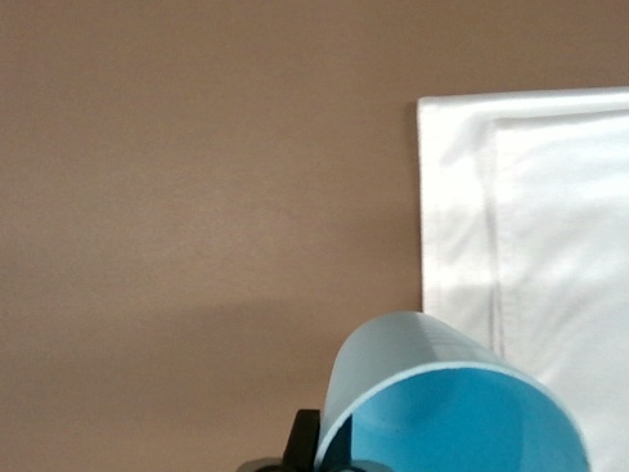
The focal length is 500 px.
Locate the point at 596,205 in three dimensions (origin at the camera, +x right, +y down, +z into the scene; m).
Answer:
(0.172, -0.019, 0.291)

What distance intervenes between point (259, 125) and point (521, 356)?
0.216 metres

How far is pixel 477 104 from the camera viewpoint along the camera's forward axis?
0.297 meters

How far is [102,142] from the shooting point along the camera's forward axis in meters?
0.321

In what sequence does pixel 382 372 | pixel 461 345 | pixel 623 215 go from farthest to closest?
1. pixel 623 215
2. pixel 461 345
3. pixel 382 372

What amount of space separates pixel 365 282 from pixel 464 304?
0.063 metres

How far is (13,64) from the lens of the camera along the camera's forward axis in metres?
0.325

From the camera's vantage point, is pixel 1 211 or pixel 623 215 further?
pixel 1 211

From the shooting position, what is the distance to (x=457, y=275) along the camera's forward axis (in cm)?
30.0

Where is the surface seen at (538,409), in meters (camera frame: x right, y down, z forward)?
(0.073, 0.056, 0.153)

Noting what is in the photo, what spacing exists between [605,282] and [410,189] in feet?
0.436

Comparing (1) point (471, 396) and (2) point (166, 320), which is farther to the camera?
(2) point (166, 320)

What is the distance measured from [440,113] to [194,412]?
24.1 cm

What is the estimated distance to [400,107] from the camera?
0.998 feet

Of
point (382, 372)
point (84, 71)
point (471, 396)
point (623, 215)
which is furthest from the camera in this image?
point (84, 71)

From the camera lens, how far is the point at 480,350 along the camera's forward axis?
0.519 ft

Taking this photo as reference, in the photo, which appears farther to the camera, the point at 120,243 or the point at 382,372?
the point at 120,243

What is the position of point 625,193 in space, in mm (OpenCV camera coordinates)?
(189, -26, 290)

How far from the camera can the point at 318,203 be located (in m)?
0.309

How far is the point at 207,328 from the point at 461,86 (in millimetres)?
216

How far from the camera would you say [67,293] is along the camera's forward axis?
0.324 m

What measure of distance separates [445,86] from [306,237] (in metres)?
0.124

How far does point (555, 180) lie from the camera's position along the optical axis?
293mm
